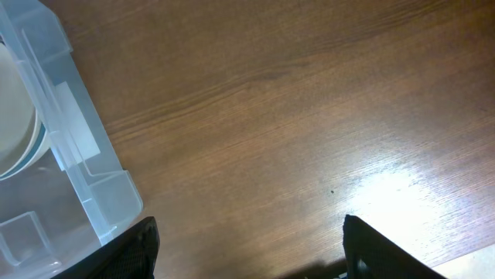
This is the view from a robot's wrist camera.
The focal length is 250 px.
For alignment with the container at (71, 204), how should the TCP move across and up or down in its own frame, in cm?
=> left: 28.3 centimetres / down: 19.2 centimetres
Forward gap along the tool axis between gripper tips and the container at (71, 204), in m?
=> 0.249 metres
